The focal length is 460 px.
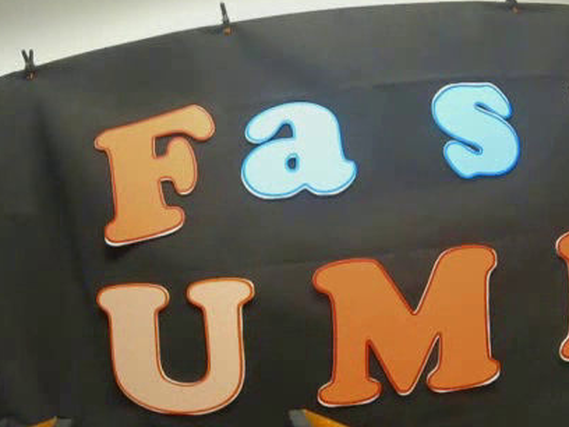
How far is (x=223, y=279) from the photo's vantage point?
803 millimetres

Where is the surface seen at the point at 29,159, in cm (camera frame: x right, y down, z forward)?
(-56.5, -14.1, 87.6)

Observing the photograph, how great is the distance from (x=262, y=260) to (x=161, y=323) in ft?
0.771

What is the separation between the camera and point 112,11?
1742 mm

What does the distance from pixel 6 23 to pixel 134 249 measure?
6.096 feet

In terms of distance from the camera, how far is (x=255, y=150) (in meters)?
0.867

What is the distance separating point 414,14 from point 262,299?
794 millimetres

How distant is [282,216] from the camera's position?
2.702ft

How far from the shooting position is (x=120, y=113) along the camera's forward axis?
917mm

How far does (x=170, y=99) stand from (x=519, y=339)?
0.896m

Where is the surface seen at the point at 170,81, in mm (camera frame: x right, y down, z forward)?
(-242, -337, 932)

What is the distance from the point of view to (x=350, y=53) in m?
0.909

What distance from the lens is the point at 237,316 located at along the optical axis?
78.3 cm

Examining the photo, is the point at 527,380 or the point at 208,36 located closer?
the point at 527,380

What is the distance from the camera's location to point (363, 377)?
0.734m

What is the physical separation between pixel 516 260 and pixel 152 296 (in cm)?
69.5

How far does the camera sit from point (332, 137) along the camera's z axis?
0.855 m

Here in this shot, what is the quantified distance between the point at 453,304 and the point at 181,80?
2.497 ft

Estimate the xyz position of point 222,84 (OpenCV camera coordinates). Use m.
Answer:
(-0.124, -0.316, 0.919)
